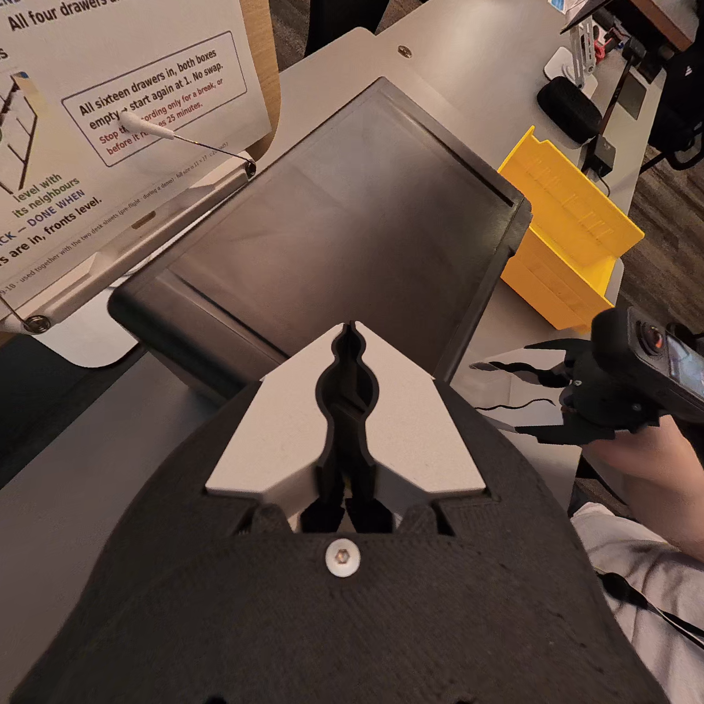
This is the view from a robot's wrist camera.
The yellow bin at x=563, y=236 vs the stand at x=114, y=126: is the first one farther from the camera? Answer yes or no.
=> Yes.
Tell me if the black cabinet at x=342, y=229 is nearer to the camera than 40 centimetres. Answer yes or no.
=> Yes.
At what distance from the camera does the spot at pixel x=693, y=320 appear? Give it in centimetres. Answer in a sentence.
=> The depth of the spot at pixel x=693, y=320 is 205.4 centimetres.
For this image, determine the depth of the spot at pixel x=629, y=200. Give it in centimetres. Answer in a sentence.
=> The range from the camera to the spot at pixel x=629, y=200 is 81.8 centimetres.
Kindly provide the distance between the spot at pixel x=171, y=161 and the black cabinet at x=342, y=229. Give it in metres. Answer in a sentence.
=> The spot at pixel x=171, y=161 and the black cabinet at x=342, y=229 sit about 0.141 metres from each other.
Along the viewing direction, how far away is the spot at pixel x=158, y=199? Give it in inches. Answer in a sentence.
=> The distance from the camera to the spot at pixel x=158, y=199 is 8.4 inches.
